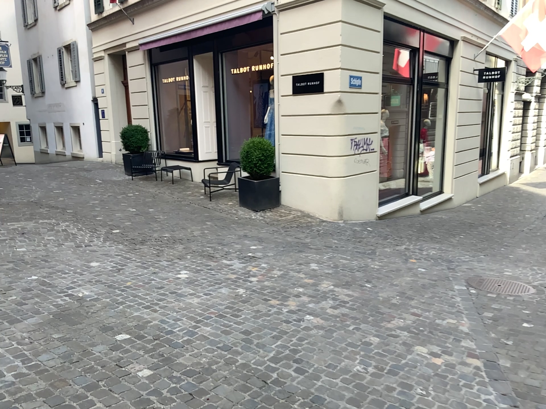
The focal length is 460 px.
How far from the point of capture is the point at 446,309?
432 centimetres

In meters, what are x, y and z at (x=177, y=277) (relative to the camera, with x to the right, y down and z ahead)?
(-0.95, 0.75, 4.76)

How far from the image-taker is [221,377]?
2791 millimetres

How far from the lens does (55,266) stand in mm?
4859

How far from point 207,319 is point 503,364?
2.20 m

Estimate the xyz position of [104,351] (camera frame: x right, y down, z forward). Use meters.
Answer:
(-1.09, 0.98, 3.03)

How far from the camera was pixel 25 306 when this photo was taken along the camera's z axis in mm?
3707

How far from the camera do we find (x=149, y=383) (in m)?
2.67

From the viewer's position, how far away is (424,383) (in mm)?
2867

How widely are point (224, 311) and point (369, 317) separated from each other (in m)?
1.26

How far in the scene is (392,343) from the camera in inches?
136

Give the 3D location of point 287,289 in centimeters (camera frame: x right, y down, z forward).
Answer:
(20, 85, 455)

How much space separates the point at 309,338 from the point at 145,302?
59.1 inches

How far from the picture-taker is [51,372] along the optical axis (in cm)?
271

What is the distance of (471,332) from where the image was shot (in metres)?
3.75
